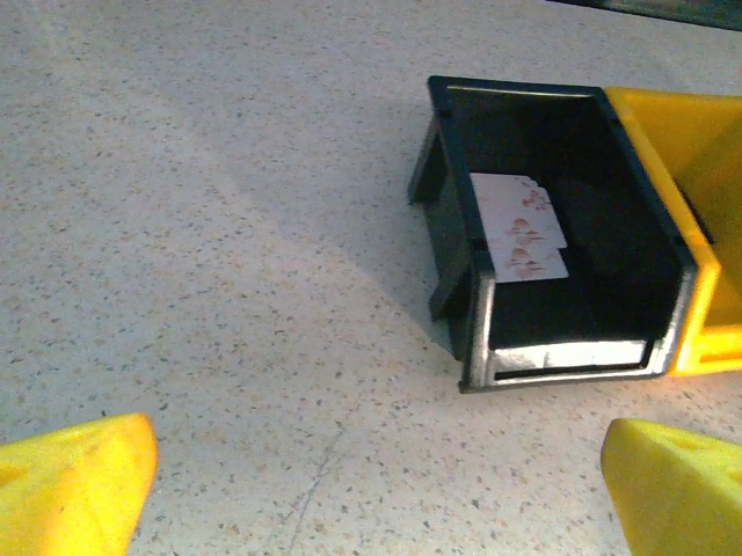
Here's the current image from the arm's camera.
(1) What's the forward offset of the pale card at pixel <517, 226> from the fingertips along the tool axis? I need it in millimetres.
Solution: ~233 mm
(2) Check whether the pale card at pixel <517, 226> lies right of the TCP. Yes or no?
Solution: yes
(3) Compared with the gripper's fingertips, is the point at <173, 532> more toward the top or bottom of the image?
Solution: bottom
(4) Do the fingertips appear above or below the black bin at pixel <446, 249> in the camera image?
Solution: below
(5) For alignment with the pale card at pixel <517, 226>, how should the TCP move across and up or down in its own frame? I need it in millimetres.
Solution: right by 97 mm; down by 39 mm
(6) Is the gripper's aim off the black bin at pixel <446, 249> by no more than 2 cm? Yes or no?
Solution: no
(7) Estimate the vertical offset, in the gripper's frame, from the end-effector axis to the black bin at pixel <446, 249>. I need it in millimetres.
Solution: down by 37 mm
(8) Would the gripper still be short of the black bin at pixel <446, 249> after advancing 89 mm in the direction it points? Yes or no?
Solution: yes
